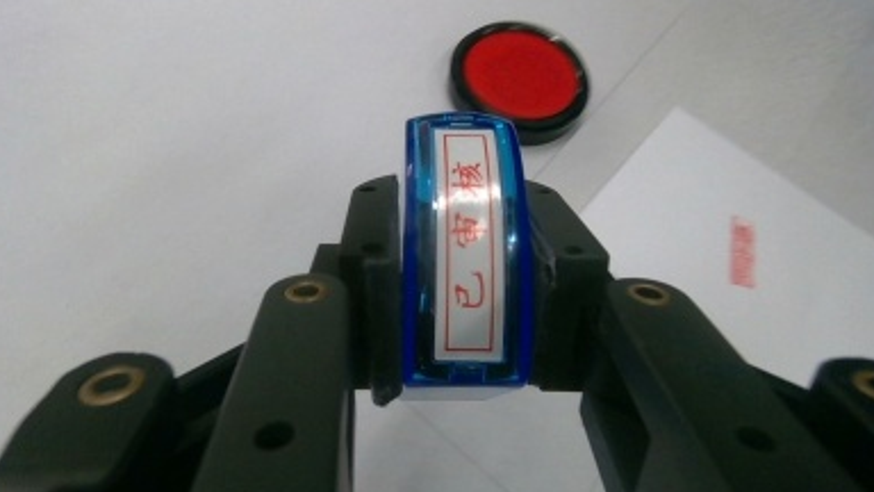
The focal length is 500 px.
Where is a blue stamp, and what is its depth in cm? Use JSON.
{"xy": [463, 256], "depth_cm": 9.7}
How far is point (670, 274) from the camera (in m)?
0.215
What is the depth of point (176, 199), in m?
0.208
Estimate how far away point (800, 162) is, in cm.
24.7
